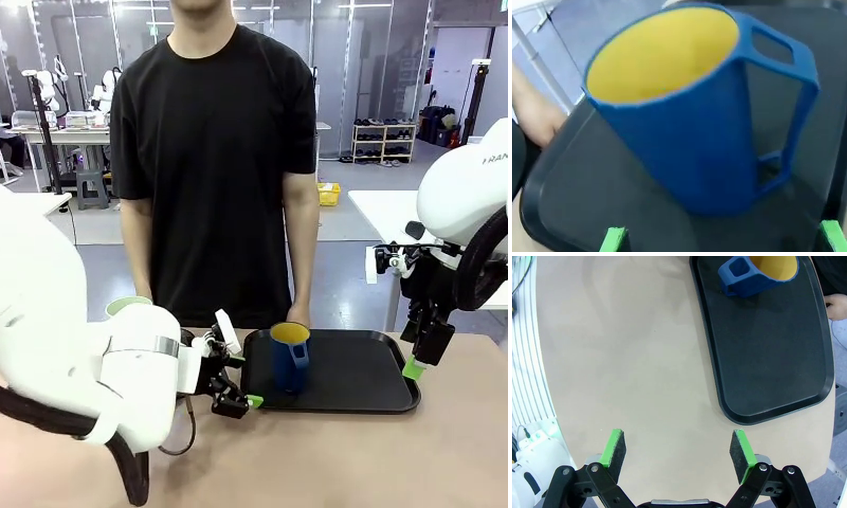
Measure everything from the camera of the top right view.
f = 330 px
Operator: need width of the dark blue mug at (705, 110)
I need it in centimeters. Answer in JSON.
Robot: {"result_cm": 9}
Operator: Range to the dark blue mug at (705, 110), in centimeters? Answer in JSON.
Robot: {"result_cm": 13}
